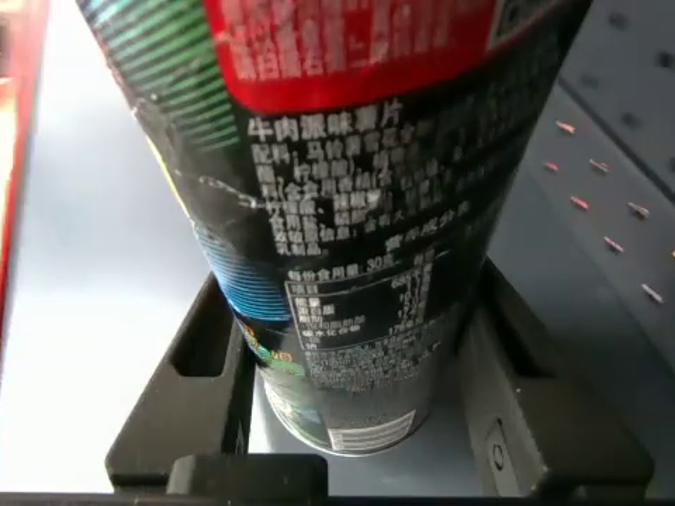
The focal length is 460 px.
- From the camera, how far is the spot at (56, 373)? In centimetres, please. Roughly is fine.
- 22 cm.
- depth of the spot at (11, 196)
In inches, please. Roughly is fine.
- 11 in.
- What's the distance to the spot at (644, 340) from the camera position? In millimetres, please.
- 200 mm.
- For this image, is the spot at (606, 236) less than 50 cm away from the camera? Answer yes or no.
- Yes.
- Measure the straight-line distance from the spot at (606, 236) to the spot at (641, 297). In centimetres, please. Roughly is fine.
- 3 cm.
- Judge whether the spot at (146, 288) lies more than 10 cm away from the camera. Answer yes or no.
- Yes.
